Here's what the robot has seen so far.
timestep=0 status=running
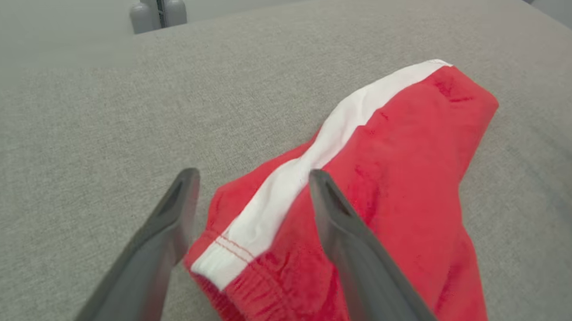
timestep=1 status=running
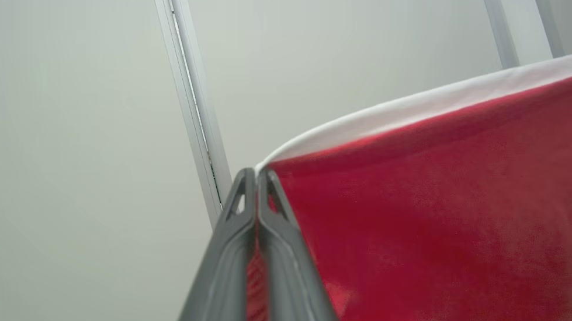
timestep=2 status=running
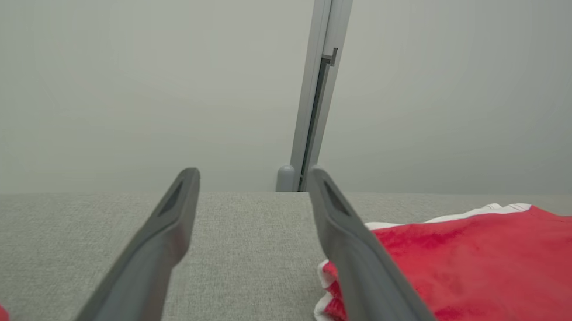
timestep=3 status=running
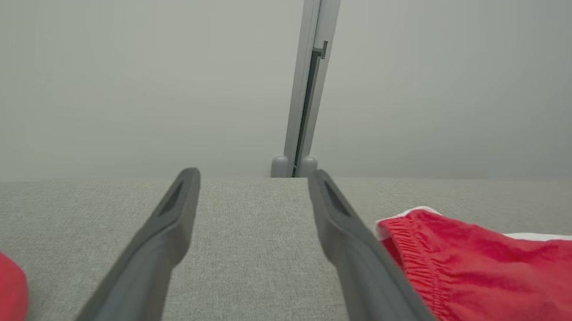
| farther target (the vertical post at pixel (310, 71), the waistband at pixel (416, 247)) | the vertical post |
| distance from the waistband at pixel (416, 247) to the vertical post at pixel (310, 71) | 44.4 centimetres |
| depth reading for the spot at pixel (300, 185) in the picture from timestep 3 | 36.5 centimetres |
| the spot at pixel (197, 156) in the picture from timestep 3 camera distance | 63.4 centimetres |
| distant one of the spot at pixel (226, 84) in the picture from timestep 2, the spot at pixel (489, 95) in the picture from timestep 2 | the spot at pixel (489, 95) in the picture from timestep 2 |
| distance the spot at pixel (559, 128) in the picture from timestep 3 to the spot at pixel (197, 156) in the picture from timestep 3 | 91.1 centimetres |
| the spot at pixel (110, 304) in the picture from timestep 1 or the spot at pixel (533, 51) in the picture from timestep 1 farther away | the spot at pixel (533, 51) in the picture from timestep 1 |
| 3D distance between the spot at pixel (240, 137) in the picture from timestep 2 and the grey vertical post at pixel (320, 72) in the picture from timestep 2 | 20.6 centimetres |
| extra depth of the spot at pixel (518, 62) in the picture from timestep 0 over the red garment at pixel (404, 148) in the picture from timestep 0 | 15.0 centimetres |
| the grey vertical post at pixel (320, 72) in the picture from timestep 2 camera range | 56.9 centimetres |
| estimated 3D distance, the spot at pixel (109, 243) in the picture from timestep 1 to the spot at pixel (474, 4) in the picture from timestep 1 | 131.9 centimetres |
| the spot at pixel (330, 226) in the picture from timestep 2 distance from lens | 8.3 centimetres |
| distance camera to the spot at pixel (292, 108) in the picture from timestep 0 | 23.4 centimetres |
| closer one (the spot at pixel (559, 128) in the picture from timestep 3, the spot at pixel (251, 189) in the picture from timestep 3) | the spot at pixel (251, 189) in the picture from timestep 3 |
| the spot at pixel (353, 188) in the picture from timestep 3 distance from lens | 37.1 centimetres |
